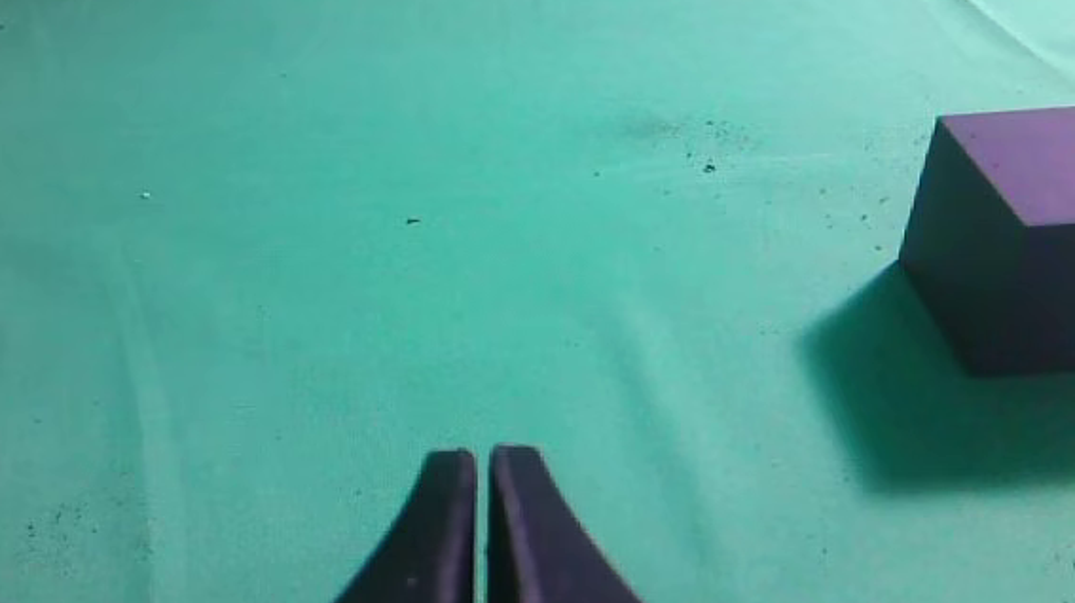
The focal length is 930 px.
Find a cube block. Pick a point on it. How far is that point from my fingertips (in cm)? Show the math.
Where the fingertips would meet: at (485, 520), depth ≈ 12.0 cm
Cube block: at (1003, 234), depth ≈ 27.5 cm
Forward = object depth - fingertip depth = 27.5 - 12.0 = 15.5 cm
Right of the fingertips ≈ 15.4 cm
Down from the fingertips ≈ -4.3 cm
Distance = √(forward² + right² + down²) = √(15.5² + 15.4² + (-4.3)²) = 22.3 cm
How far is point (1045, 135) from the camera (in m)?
0.299
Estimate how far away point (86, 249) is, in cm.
38.8
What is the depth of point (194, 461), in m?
0.298
